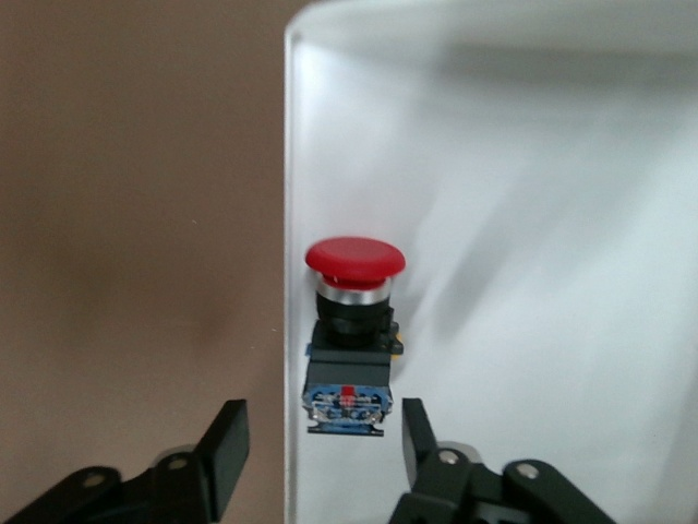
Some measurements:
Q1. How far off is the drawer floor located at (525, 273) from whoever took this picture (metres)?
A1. The camera is 0.283 m from the drawer floor located at (525, 273).

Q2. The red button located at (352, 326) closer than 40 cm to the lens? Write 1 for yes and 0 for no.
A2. 1

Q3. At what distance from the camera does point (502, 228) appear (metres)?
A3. Roughly 0.275 m from the viewpoint.

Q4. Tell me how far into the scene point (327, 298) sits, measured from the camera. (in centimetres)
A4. The camera is 22.6 cm from point (327, 298).

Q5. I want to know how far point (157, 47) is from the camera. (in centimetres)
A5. Depth: 29.0 cm.

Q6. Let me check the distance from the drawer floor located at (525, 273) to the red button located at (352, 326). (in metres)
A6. Best guess: 0.133 m.

